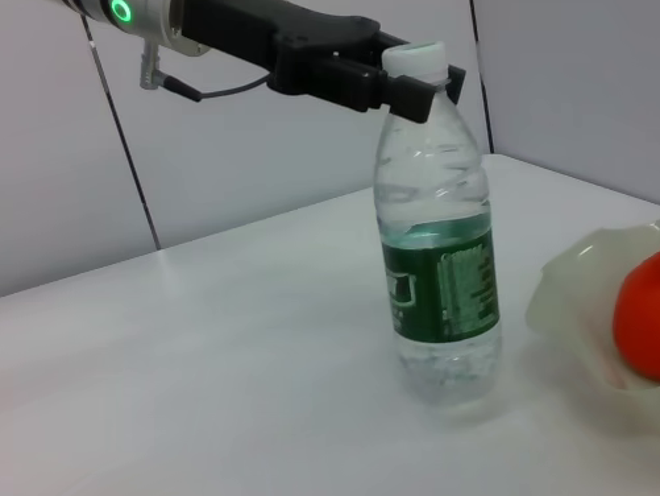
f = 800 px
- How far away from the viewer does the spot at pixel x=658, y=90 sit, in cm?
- 63.5 centimetres
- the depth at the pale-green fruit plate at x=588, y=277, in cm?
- 47.7 centimetres
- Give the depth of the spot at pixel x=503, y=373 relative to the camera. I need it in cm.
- 47.6 centimetres
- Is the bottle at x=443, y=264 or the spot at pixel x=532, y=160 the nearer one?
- the bottle at x=443, y=264
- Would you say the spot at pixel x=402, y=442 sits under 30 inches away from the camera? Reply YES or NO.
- YES
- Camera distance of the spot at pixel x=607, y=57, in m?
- 0.681 metres
